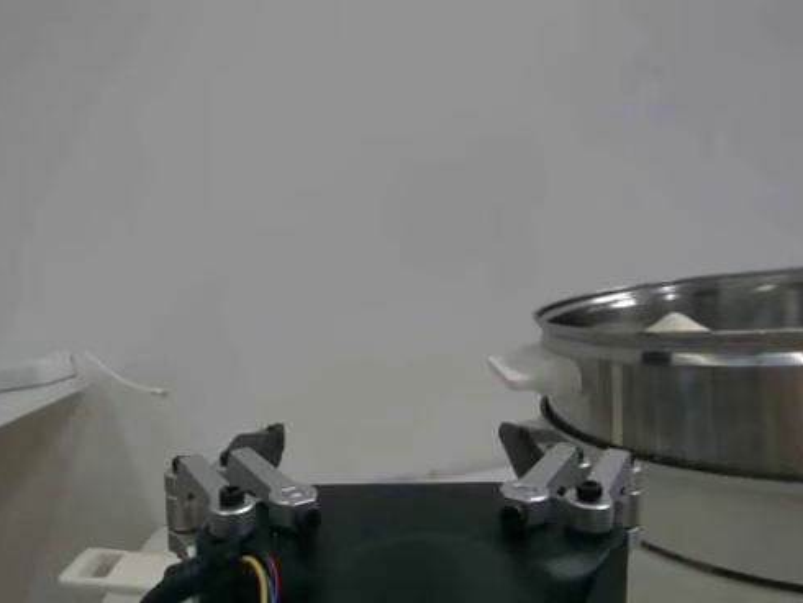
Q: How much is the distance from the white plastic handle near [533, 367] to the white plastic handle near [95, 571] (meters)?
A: 0.356
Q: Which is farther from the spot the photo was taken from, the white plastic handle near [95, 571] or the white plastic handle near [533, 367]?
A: white plastic handle near [95, 571]
